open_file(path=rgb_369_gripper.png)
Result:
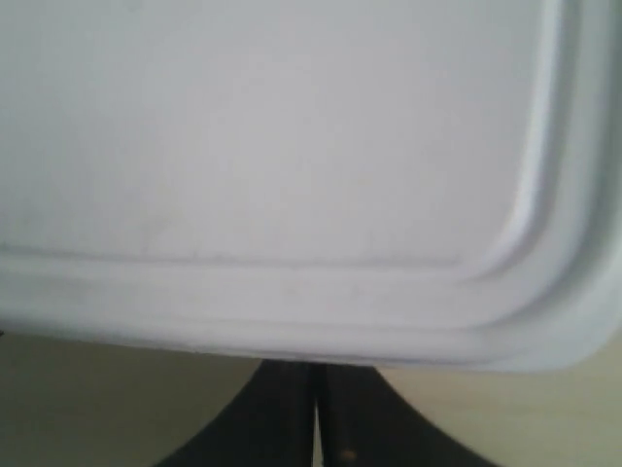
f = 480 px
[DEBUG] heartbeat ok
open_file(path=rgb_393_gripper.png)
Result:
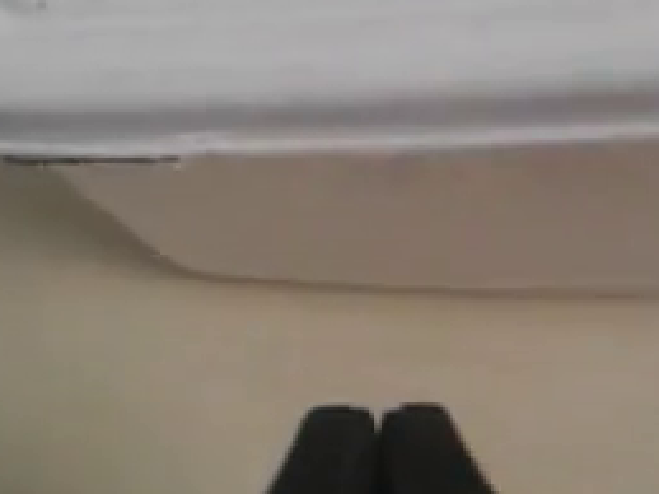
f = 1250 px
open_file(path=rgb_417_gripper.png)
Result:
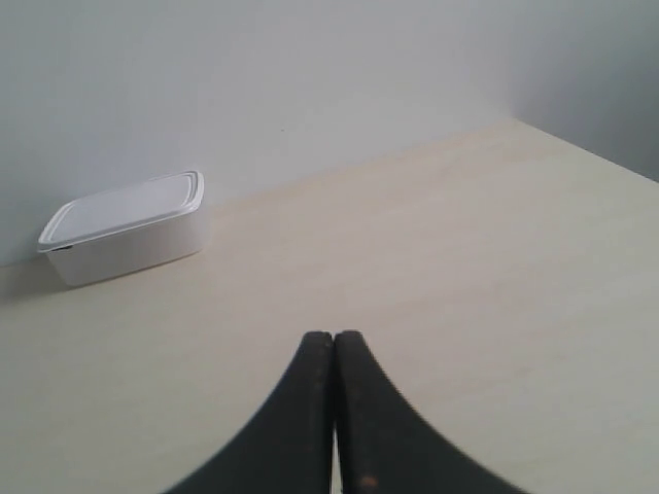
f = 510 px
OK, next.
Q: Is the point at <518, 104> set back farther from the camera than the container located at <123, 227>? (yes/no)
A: Yes.
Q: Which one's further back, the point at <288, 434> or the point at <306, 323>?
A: point at <306, 323>
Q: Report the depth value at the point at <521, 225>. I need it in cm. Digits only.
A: 50.0
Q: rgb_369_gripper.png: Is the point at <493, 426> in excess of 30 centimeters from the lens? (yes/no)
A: No.
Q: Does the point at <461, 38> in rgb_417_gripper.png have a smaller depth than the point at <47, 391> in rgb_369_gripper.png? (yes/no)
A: No.
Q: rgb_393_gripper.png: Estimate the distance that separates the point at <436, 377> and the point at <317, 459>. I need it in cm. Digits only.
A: 8.1
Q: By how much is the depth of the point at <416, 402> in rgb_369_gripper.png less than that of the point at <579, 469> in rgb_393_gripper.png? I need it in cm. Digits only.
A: 4.3
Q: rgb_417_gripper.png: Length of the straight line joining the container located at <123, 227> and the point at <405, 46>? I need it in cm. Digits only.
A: 40.6
